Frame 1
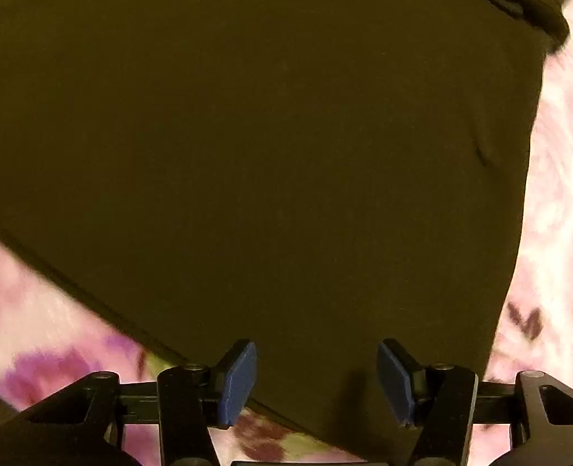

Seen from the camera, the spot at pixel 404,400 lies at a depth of 0.093 m.
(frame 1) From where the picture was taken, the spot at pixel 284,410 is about 0.160 m away.
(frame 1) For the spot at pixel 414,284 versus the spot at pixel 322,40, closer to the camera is the spot at pixel 414,284.
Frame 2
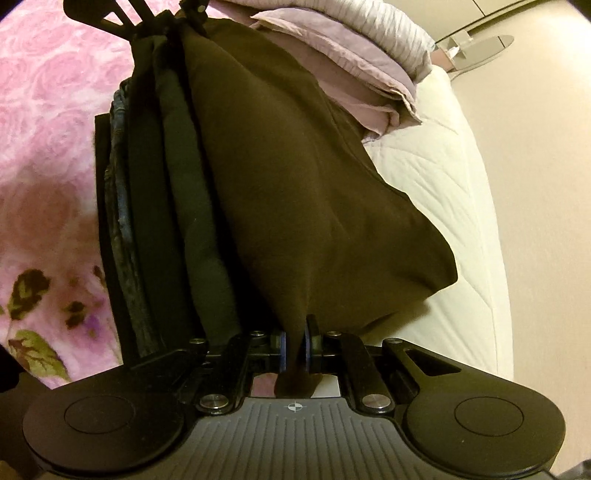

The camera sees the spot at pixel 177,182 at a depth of 0.154 m.
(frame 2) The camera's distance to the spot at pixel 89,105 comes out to 0.277 m.
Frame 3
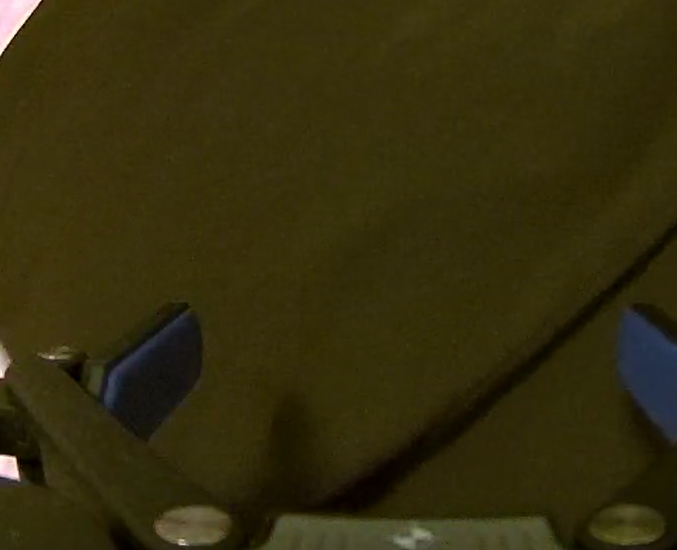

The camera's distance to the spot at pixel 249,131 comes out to 0.232 m.
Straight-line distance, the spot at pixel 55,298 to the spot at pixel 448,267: 0.142 m.
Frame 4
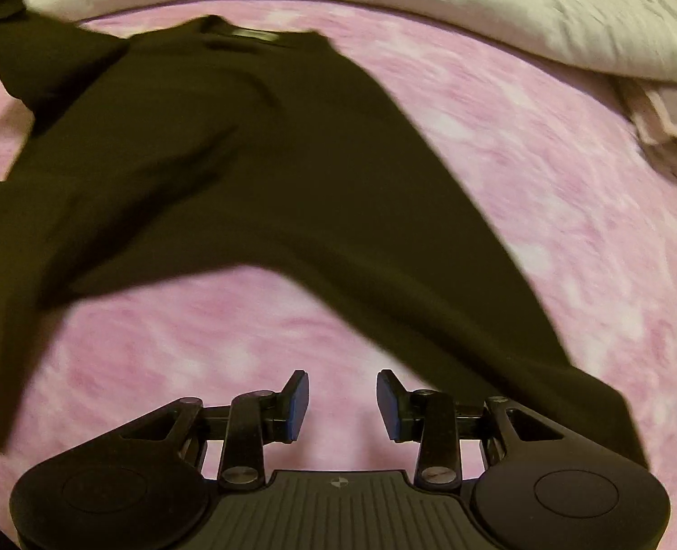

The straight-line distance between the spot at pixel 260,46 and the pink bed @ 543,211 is 0.388 m.
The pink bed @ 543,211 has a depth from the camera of 0.296 m.
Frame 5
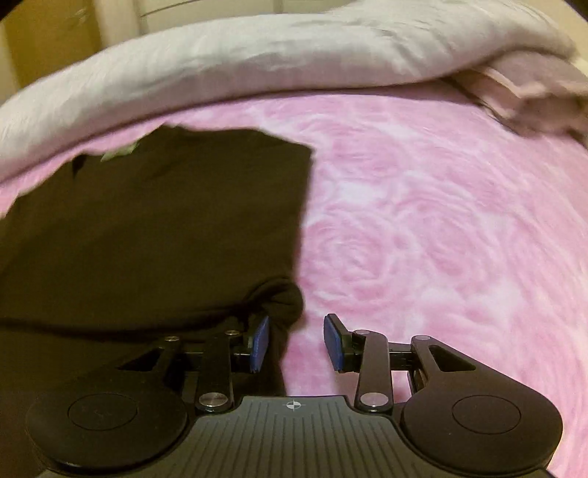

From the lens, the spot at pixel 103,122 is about 0.308 m away.
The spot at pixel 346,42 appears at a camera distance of 0.294 m.
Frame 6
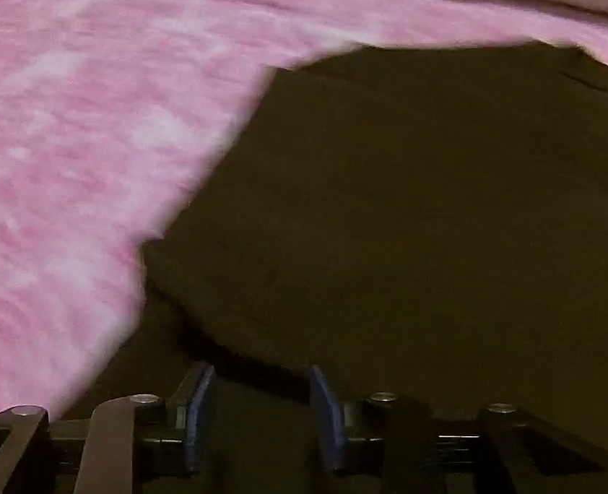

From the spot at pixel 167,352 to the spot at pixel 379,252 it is 0.093 m.
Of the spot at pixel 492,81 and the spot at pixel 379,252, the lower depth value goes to the spot at pixel 379,252.
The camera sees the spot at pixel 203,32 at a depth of 0.380 m.
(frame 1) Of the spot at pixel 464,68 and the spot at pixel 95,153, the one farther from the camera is the spot at pixel 464,68.
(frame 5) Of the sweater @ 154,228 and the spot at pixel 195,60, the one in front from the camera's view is the sweater @ 154,228.
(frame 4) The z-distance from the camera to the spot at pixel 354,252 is 0.255 m.
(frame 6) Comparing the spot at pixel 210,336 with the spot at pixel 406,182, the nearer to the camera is the spot at pixel 210,336.
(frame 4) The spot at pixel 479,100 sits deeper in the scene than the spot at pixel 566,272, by 0.073 m.
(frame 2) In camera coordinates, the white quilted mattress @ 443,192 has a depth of 0.398 m.
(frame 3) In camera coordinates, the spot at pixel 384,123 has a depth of 0.213 m.
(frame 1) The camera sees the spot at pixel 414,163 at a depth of 0.202 m.
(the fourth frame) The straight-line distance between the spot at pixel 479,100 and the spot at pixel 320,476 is 0.425 m.
